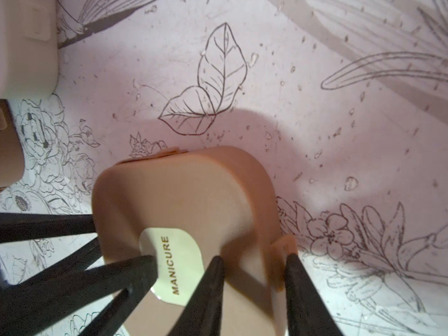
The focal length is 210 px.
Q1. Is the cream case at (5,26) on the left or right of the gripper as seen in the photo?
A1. Left

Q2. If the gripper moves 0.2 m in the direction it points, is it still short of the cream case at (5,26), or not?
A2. No

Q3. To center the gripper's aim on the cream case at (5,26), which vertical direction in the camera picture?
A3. Up

